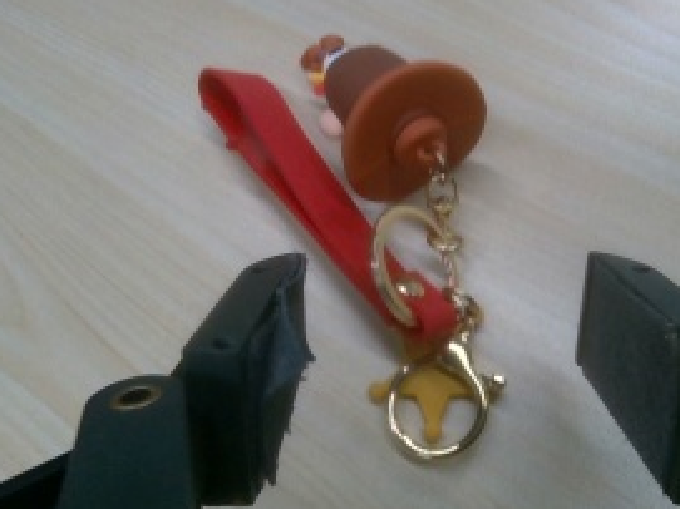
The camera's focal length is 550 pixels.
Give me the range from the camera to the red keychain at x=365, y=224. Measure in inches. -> roughly 5.7 inches
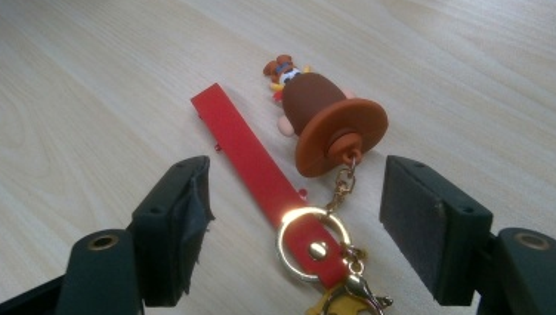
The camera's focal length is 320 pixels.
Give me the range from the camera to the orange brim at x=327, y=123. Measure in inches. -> roughly 4.8 inches
